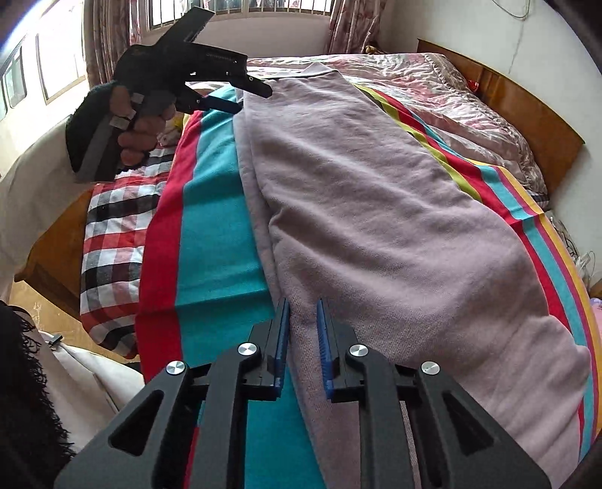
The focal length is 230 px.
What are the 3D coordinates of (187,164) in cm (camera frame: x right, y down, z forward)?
(-12.9, -9.5, 22.5)

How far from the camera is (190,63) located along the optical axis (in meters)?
0.14

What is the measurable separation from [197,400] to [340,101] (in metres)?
0.31

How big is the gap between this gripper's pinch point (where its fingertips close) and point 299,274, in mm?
23

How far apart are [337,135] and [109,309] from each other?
46.5 centimetres

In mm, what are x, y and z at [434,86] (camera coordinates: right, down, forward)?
(792, -976, 966)

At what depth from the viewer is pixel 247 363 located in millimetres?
72

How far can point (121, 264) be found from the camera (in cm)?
33.0

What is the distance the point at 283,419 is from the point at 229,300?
0.08 m

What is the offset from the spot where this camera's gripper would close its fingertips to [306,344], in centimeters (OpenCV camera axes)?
(0.1, 1.2, -1.8)

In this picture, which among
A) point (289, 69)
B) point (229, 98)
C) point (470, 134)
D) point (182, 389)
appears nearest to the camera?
point (182, 389)

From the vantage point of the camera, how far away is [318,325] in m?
0.11

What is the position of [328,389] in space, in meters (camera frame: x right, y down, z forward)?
(0.009, 0.047, 0.067)

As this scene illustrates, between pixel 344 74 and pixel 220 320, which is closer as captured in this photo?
pixel 220 320

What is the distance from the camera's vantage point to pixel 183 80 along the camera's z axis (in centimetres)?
16.1

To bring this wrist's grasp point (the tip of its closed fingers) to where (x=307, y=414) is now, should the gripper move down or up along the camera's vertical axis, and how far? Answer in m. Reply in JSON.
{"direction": "down", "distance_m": 0.047}

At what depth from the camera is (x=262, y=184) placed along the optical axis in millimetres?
173

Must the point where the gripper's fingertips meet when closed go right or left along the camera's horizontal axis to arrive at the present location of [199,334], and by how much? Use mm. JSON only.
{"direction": "left", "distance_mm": 63}

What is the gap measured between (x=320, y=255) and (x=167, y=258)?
111 millimetres

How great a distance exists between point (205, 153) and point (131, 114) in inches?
3.88

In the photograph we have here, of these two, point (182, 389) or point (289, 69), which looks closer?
point (182, 389)

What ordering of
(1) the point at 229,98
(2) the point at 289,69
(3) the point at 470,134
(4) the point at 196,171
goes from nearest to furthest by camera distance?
(4) the point at 196,171 → (1) the point at 229,98 → (3) the point at 470,134 → (2) the point at 289,69

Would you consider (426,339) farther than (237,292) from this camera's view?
No

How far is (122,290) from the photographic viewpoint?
31.5 cm

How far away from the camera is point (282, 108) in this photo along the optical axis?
23.9 centimetres

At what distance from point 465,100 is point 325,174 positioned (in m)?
1.40

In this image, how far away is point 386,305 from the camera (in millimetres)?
118
